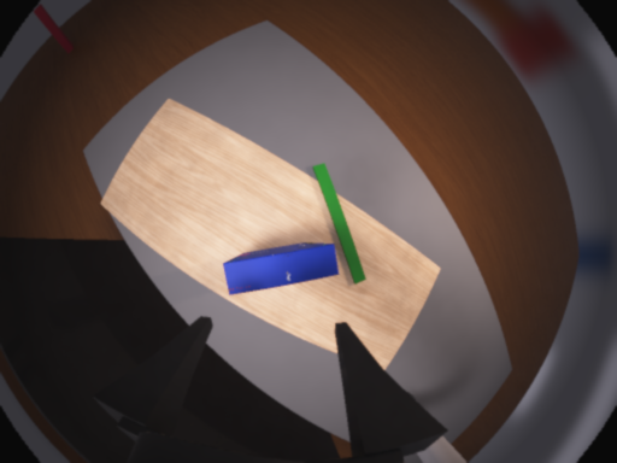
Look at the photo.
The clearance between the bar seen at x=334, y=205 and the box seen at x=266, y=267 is 2.2 inches.
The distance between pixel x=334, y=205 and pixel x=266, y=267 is 8.1 inches.
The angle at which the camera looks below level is 79 deg.
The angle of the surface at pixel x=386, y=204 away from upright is 90 deg.
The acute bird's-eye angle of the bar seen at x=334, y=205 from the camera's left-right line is 70 deg.
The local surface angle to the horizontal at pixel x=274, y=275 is 0 deg.
